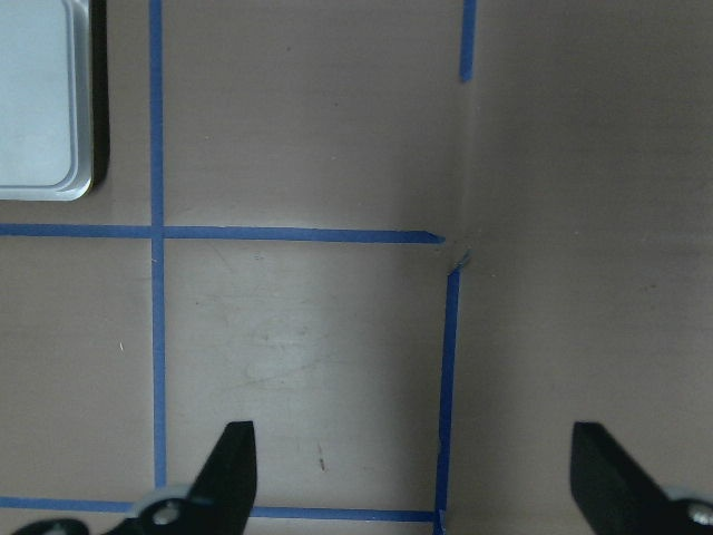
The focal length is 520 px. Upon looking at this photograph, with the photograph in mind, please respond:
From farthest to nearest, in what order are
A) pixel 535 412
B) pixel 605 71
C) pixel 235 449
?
pixel 535 412 → pixel 605 71 → pixel 235 449

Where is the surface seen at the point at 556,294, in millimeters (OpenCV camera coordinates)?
(155, 23, 423)

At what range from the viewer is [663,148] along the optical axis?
0.409 m

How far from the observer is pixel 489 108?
0.404 meters

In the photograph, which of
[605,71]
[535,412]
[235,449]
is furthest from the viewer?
[535,412]

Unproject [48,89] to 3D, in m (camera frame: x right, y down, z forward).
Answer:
(-0.239, -0.133, 0.390)

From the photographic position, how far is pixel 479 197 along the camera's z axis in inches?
16.26

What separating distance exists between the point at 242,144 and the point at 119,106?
9.9cm

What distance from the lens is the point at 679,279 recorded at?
423mm

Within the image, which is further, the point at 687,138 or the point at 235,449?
the point at 687,138

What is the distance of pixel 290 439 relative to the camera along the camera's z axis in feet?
1.441

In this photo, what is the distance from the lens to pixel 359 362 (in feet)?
1.415

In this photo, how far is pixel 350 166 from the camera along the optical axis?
411 mm

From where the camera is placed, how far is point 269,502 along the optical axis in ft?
1.468

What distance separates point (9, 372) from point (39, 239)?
4.61 inches

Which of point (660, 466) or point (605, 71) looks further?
point (660, 466)

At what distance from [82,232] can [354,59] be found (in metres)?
0.255

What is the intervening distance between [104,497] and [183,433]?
94 mm

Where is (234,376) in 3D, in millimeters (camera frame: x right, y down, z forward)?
(-109, 91, 432)

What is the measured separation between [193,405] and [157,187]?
0.594ft

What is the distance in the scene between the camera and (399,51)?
0.399 m

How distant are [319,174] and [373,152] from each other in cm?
4.6

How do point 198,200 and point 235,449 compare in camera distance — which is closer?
point 235,449
